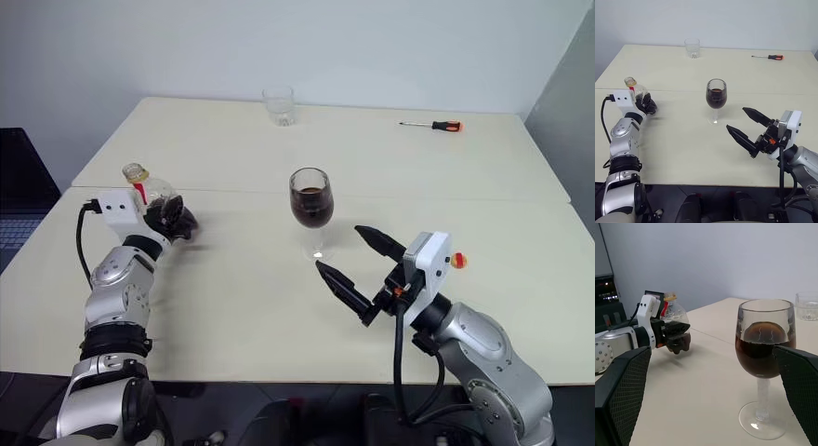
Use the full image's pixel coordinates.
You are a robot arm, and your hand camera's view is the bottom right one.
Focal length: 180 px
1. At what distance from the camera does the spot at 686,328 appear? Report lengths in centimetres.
Somewhere near 45.1cm.
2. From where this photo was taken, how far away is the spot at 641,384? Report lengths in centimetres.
The spot at 641,384 sits about 8.4cm away.
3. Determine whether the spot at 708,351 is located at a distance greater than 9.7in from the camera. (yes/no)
yes
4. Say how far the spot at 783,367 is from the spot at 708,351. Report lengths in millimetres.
Straight line: 392mm.
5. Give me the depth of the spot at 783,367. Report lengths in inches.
I'd say 3.8in.
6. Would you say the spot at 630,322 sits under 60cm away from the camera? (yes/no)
yes
